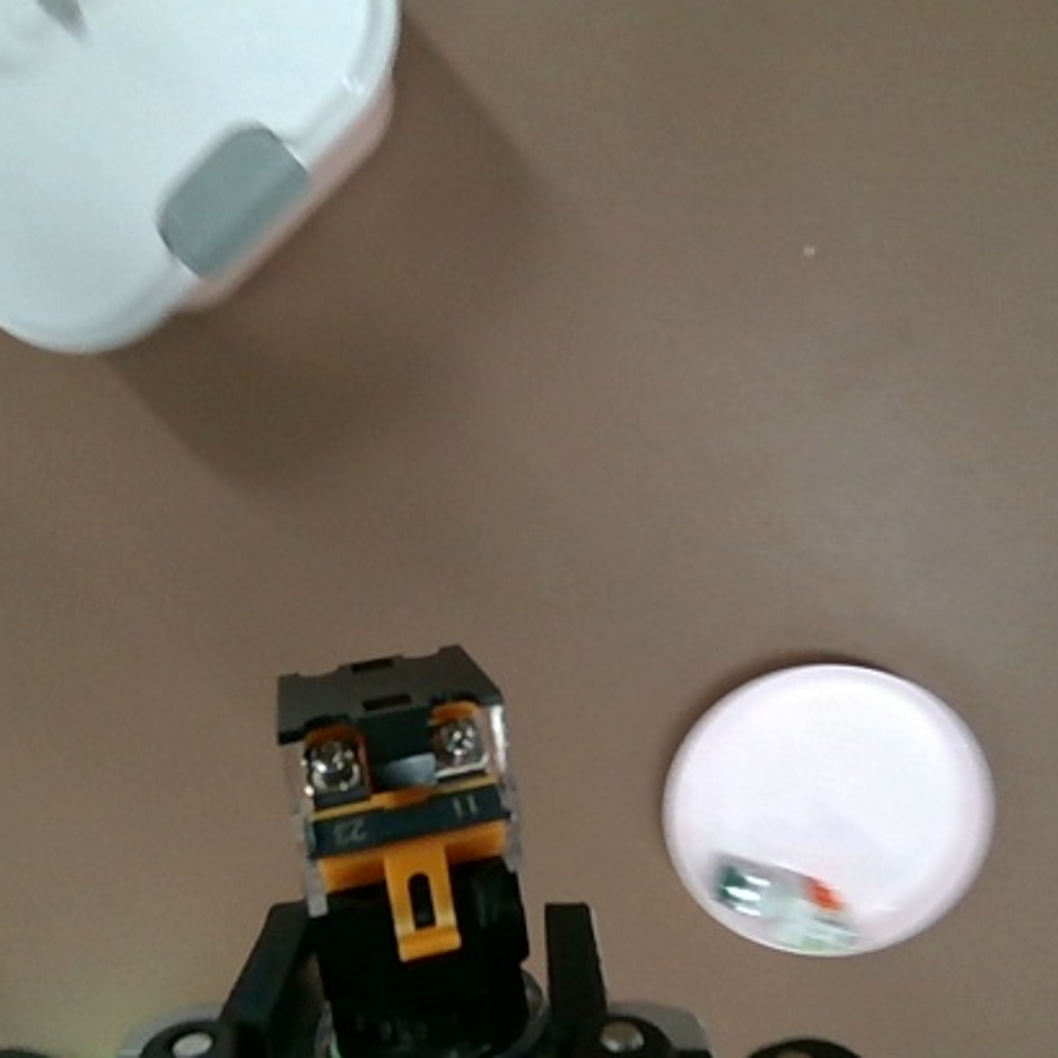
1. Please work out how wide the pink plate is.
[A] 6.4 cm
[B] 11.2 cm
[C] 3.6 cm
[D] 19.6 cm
[D]
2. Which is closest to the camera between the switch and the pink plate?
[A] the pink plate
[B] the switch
[B]
